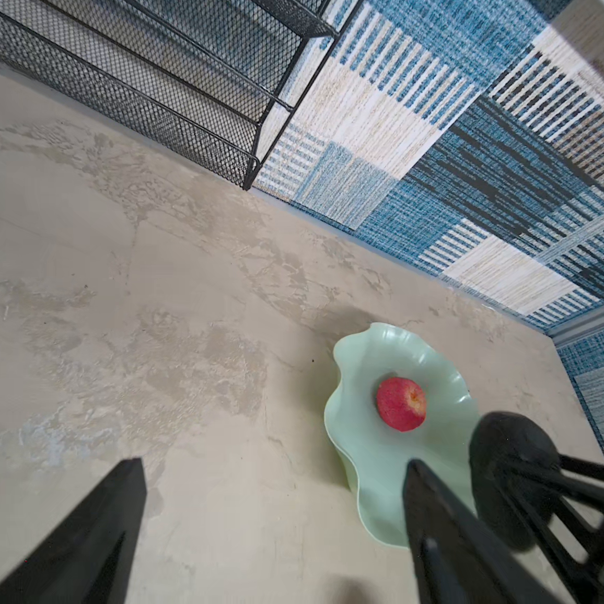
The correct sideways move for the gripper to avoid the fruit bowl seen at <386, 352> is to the left.
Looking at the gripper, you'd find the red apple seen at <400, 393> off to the right in this shot.
